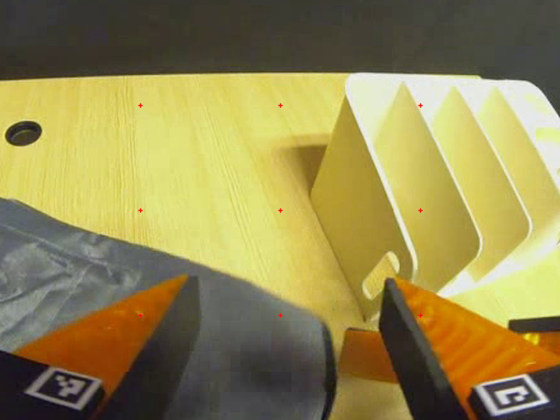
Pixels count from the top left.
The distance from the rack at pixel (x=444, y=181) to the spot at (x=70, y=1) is 55.3 centimeters.
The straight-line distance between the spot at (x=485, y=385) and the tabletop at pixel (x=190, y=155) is 50.3 centimeters.
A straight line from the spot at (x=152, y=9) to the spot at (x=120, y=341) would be 56.7 centimeters long.
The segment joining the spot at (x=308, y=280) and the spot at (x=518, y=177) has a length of 28.9 centimeters.
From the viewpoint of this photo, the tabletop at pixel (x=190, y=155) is 53.3 centimeters away.
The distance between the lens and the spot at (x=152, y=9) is 50.7 centimeters.
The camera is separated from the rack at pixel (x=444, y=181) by 38.3 centimeters.
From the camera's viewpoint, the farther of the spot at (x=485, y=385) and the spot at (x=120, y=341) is the spot at (x=120, y=341).
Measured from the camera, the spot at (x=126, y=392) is 8.1 centimeters away.
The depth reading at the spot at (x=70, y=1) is 44.8 centimeters.
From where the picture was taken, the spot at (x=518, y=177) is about 44.1 centimeters away.
